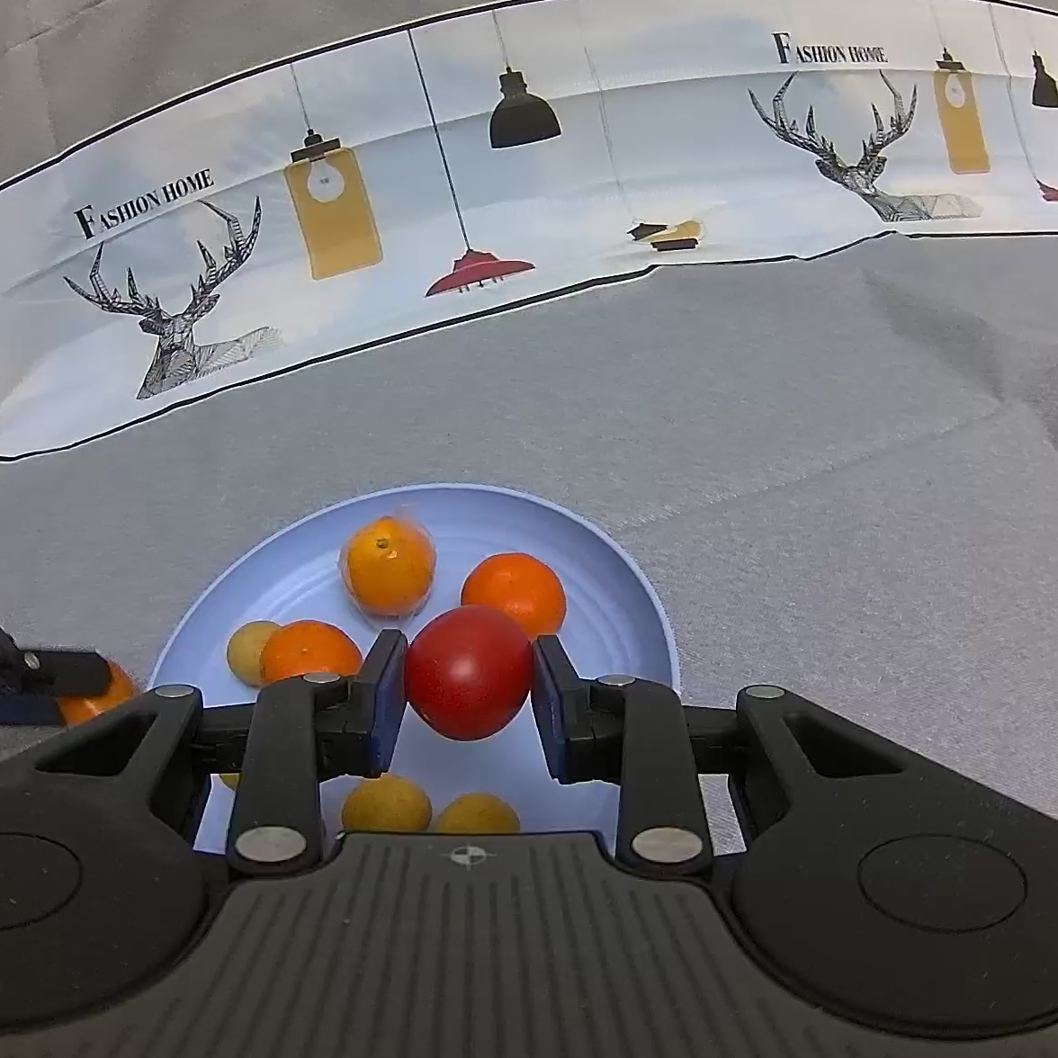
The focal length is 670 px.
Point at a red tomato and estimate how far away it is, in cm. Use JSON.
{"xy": [469, 666], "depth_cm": 12.9}
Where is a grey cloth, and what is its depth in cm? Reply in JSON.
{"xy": [899, 479], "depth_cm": 25.9}
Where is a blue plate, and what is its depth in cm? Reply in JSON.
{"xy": [284, 580], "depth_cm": 28.4}
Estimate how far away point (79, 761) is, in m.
0.070
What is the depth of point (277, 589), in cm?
28.1
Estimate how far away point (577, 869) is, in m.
0.055
